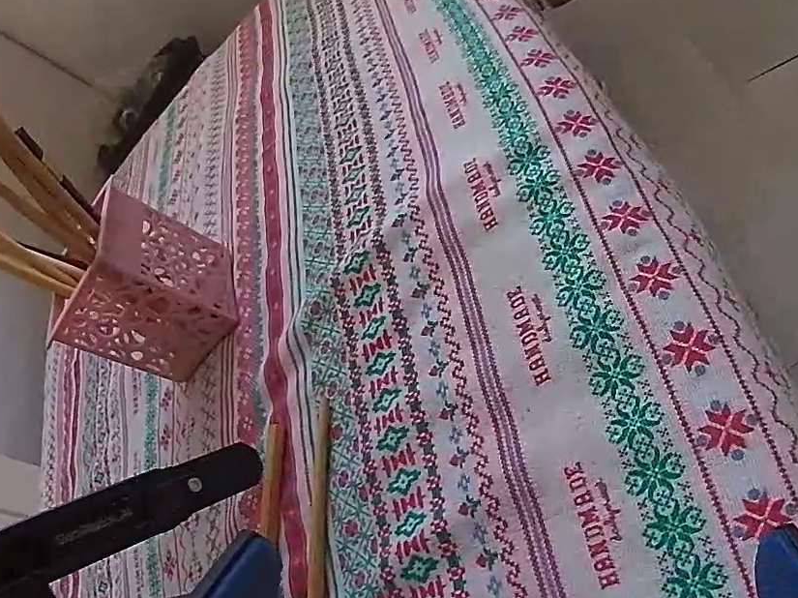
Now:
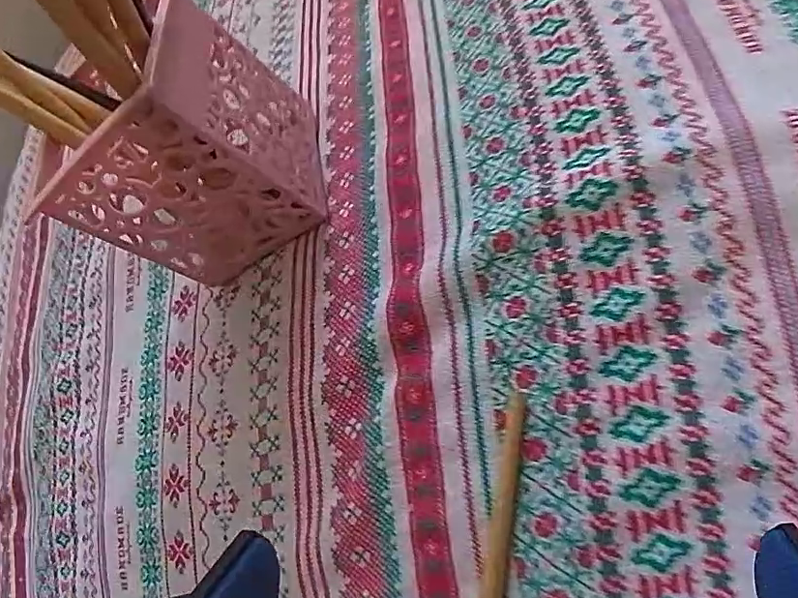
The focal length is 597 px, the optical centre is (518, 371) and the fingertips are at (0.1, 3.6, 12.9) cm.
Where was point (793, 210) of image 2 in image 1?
[467, 229]
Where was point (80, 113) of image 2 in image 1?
[72, 276]
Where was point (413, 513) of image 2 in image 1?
[282, 494]
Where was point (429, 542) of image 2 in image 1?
[290, 510]
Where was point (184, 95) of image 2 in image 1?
[124, 257]
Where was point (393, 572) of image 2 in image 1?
[274, 536]
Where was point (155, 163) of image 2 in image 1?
[117, 301]
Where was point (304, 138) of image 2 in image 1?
[221, 271]
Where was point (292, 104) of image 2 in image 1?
[212, 250]
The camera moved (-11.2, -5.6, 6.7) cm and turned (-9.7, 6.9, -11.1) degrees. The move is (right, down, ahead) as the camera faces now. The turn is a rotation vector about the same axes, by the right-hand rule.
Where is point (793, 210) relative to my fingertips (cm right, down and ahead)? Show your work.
Same point in image 1: (467, 229)
Lens distortion: too large to triangulate
Depth by eye ≈ 15.5 cm
Right of the camera ≈ 8.0 cm
Down from the camera ≈ -4.7 cm
From the fingertips = (right, down, depth) - fingertips = (8.0, -4.7, 15.5) - (0.1, 3.6, 12.9) = (7.9, -8.3, 2.6) cm
Would the fingertips close on that exact spot? no
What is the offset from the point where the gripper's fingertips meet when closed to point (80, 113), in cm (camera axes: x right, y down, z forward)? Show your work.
Same point in image 1: (72, 276)
Lens distortion: too large to triangulate
Depth by eye ≈ 16.8 cm
Right of the camera ≈ -16.9 cm
Down from the camera ≈ -10.0 cm
From the fingertips = (right, down, depth) - fingertips = (-16.9, -10.0, 16.8) - (0.1, 3.6, 12.9) = (-17.0, -13.6, 3.9) cm
Would the fingertips close on that exact spot? no
